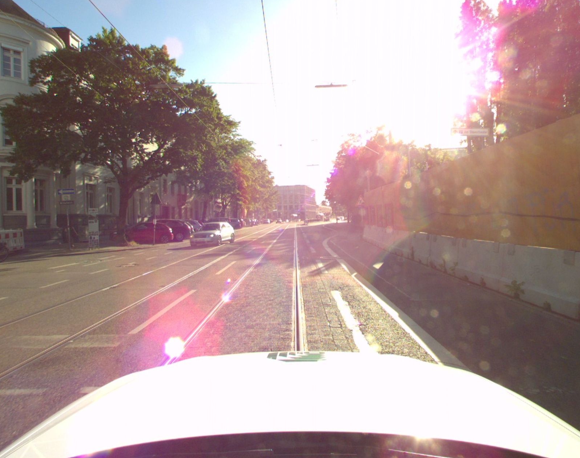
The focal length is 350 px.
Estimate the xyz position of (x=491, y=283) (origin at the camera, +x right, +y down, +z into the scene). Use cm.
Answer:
(430, 114, 753)

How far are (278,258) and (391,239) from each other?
5.65 metres

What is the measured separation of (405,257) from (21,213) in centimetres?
2113

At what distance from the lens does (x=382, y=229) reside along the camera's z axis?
17.4 meters

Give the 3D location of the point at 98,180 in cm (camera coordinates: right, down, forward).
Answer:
(-1471, -369, 2710)

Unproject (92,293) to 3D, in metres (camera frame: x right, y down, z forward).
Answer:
(-4.14, 1.33, 7.47)

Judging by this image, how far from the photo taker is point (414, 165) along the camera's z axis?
33171 mm

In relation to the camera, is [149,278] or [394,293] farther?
[149,278]

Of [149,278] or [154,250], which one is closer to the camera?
[149,278]

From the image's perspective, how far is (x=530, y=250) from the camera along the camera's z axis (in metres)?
6.39

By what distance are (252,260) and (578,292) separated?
9.25 m

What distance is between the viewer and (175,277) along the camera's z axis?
937cm

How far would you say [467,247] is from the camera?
8752 mm

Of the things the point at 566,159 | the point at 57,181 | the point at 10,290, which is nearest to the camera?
the point at 566,159

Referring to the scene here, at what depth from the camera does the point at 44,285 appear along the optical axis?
28.5 feet

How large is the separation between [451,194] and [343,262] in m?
3.89

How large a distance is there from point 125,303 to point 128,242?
16.0m

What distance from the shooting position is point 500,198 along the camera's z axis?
720 cm

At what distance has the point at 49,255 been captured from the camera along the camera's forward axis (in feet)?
54.6

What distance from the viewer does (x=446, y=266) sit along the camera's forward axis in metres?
9.85

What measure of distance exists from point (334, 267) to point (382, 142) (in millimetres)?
28406

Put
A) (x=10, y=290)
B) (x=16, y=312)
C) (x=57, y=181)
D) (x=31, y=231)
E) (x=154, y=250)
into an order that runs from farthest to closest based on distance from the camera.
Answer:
(x=57, y=181)
(x=31, y=231)
(x=154, y=250)
(x=10, y=290)
(x=16, y=312)

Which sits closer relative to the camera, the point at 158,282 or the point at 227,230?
the point at 158,282
